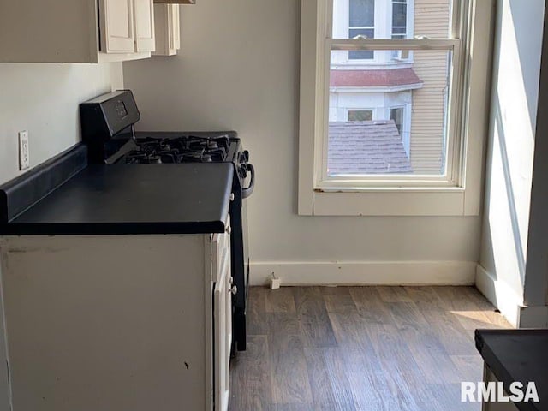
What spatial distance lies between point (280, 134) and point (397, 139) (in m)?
0.65

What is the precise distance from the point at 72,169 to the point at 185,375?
38.0 inches

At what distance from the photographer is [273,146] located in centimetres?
365

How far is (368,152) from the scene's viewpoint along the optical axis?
3727mm

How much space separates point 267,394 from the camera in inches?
102

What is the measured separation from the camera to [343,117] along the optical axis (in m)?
3.67

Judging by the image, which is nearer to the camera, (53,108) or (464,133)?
(53,108)

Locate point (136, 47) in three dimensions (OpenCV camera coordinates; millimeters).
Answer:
(-465, -535, 2270)

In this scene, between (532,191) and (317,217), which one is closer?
(532,191)

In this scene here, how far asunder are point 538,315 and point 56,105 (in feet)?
7.74

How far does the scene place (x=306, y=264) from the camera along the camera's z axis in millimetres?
3777

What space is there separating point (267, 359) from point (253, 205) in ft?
3.50

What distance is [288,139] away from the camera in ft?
12.0

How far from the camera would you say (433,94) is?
3672 millimetres

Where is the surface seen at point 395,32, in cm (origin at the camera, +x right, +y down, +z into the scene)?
(65, -93, 360)

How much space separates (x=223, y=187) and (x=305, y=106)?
151 centimetres

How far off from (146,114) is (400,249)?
1591mm

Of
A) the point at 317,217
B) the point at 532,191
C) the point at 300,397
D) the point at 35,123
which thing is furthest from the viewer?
the point at 317,217

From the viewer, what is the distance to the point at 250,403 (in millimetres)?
2523

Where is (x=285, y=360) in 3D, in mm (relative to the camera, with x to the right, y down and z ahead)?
(50, 666, 2873)

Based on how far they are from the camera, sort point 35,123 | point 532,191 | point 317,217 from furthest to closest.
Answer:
point 317,217, point 532,191, point 35,123

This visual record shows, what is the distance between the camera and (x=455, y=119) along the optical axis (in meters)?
3.68

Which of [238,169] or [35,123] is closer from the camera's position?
[35,123]
